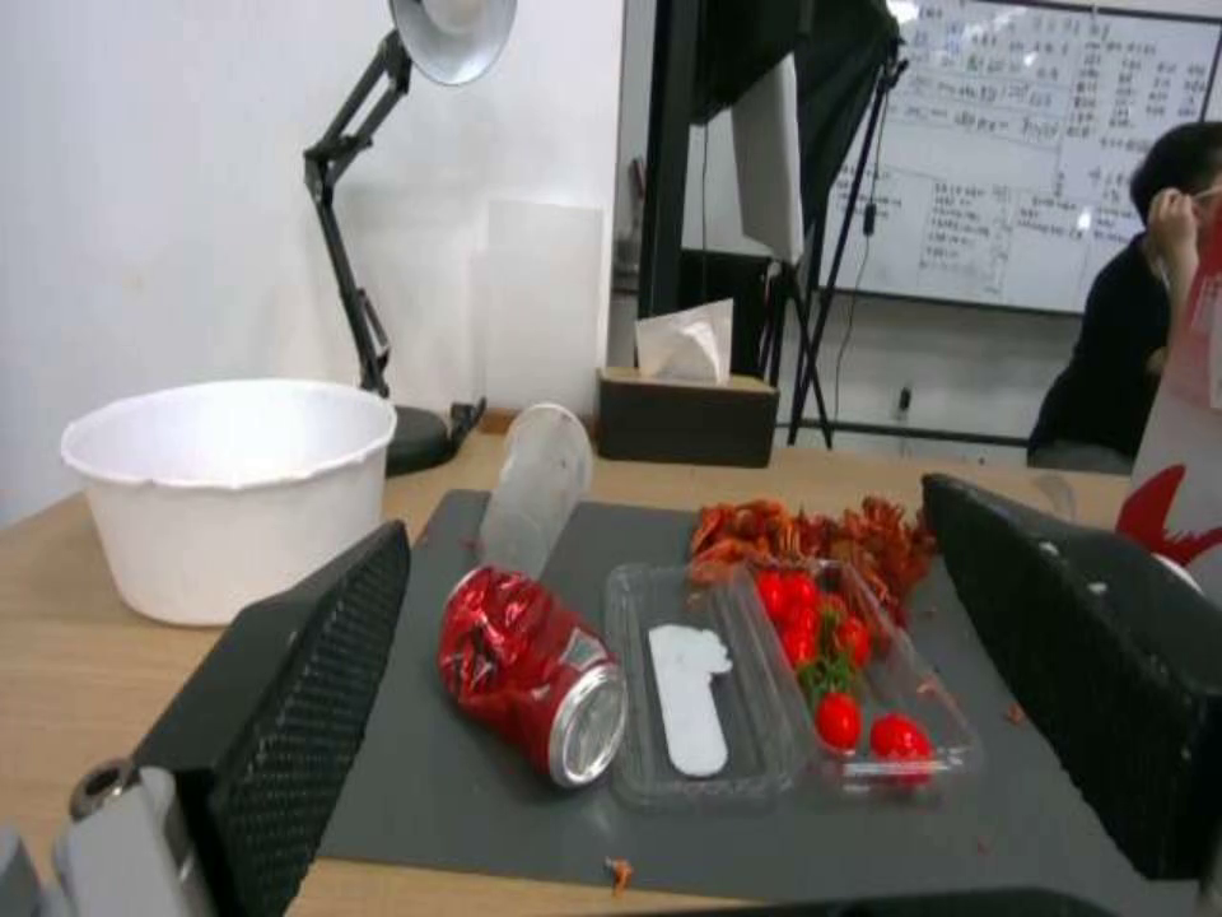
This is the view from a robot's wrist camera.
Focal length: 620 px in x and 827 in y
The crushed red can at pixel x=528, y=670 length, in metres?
0.134 m.
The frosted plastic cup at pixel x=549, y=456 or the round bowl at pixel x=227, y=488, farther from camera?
The frosted plastic cup.
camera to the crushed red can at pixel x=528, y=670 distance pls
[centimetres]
37.2 cm.
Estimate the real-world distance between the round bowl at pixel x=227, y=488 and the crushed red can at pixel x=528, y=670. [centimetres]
22.0 cm.
